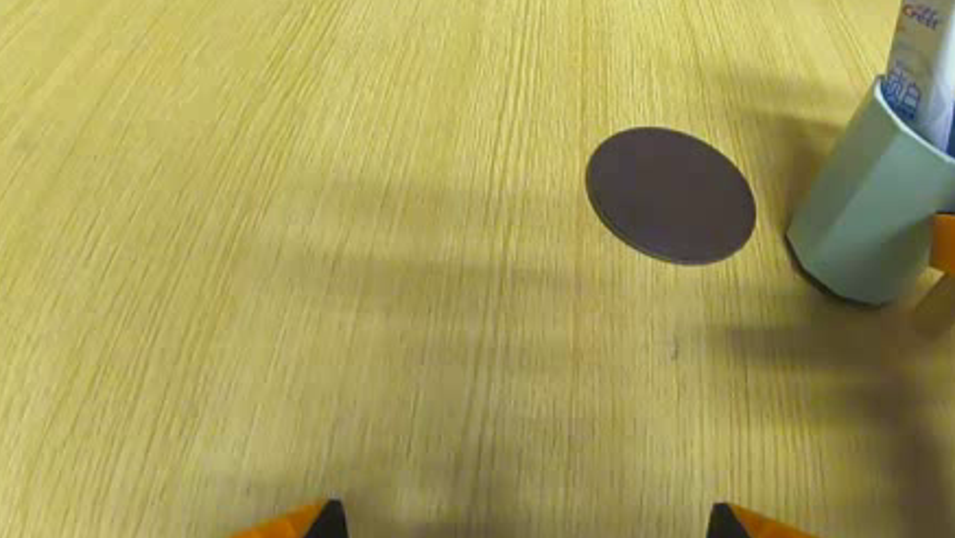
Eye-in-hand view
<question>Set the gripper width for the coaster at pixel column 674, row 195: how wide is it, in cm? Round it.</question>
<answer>9 centimetres</answer>
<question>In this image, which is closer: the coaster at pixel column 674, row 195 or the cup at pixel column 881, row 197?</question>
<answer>the cup</answer>
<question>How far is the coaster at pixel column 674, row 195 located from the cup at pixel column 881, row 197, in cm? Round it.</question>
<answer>10 centimetres</answer>
